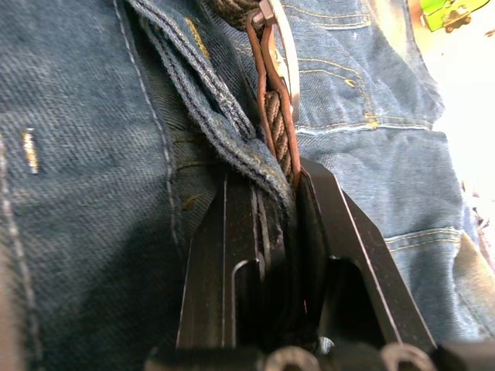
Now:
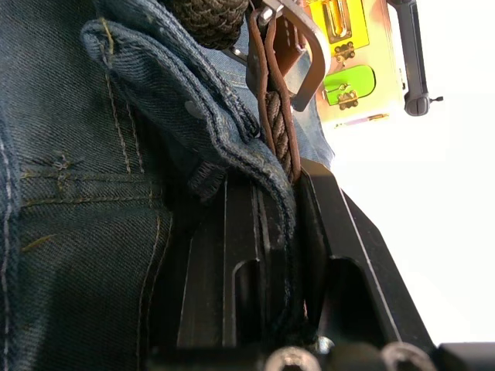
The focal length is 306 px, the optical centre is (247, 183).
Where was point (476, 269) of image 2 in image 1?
out of view
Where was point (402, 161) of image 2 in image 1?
out of view
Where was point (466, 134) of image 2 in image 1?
out of view
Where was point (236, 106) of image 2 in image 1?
on the gripper
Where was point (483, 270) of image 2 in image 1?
out of view
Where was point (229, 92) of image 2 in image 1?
on the gripper
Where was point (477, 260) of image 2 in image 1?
out of view
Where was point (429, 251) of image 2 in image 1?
out of view
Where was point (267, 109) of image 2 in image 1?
on the gripper
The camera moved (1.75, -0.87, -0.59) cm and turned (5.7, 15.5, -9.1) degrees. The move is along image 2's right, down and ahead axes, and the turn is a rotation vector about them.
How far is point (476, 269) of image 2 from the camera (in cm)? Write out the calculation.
In image 1: out of view, so can't triangulate
Estimated depth: about 52.2 cm
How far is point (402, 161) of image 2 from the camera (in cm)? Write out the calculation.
In image 1: out of view, so can't triangulate
Estimated depth: about 57.5 cm
